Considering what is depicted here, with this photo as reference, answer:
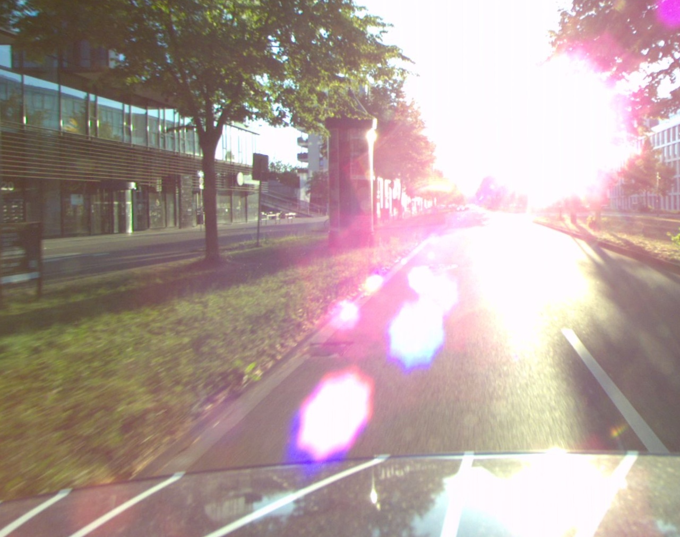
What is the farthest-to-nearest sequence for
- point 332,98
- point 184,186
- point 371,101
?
point 184,186
point 371,101
point 332,98

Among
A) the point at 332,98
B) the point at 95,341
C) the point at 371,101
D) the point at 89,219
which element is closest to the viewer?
the point at 95,341

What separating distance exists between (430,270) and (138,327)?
6343 millimetres

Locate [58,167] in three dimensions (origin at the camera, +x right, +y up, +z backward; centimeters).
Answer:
(-1222, 487, -2605)

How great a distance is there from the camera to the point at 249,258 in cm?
1506

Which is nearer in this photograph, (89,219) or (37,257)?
(37,257)

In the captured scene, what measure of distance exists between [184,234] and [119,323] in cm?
2251

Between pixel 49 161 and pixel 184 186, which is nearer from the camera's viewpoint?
pixel 49 161

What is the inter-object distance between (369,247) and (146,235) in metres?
16.4

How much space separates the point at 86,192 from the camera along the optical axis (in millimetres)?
28625

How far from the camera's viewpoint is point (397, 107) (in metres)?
27.8

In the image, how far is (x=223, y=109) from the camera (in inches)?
496

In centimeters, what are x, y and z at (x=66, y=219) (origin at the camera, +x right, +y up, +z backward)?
(-1238, 258, -2743)

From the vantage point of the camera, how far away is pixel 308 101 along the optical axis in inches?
453

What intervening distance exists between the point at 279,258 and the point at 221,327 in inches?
308

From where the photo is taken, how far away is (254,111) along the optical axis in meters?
13.5

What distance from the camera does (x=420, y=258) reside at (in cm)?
1429

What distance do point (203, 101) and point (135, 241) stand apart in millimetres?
13455

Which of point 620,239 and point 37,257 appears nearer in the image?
point 37,257

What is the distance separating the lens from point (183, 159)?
35841 mm

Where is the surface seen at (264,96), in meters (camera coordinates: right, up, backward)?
(-2.01, 5.00, -14.62)

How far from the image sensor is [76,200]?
28.2 metres

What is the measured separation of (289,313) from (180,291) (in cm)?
396
